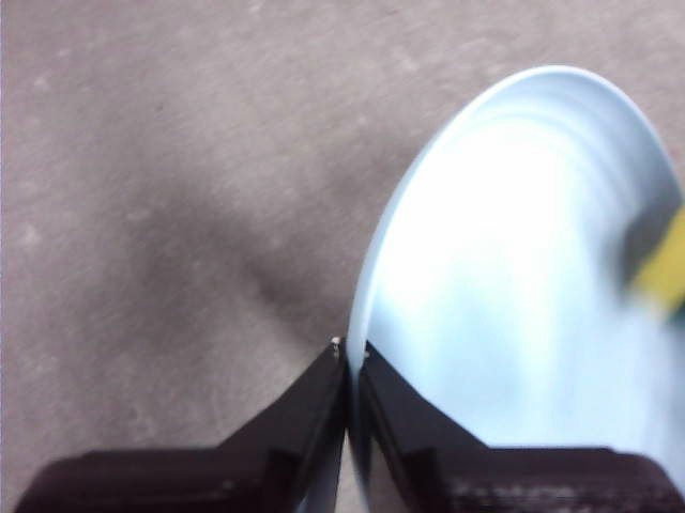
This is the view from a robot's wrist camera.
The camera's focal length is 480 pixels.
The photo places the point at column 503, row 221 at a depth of 7.2 inches.
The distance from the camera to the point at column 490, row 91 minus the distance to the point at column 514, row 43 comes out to -11.5 inches.
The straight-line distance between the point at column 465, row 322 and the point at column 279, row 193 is 8.6 inches.
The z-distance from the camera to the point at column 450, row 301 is 6.6 inches.
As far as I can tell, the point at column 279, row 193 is 14.1 inches from the camera.
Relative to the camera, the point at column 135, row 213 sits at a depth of 13.3 inches.
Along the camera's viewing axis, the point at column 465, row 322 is 6.8 inches out.
